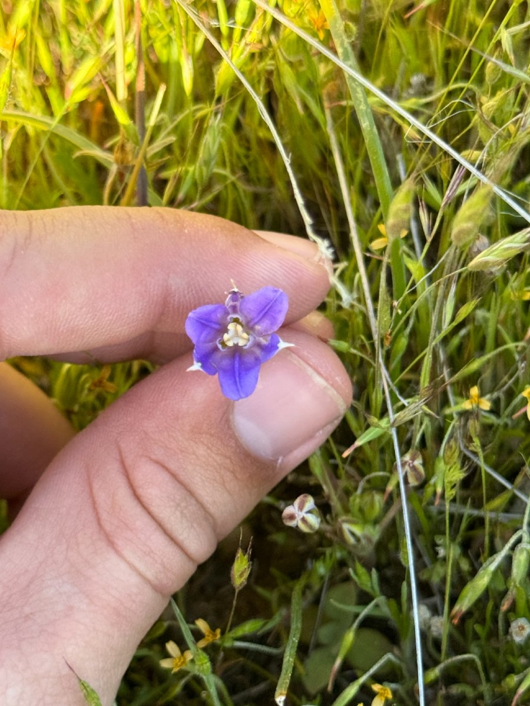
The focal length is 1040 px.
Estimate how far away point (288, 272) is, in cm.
16.1
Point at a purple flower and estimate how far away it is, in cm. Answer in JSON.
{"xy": [238, 337], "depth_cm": 15.1}
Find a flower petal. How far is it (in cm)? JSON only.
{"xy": [238, 371], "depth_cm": 14.6}
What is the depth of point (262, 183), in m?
0.184
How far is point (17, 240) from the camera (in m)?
0.152
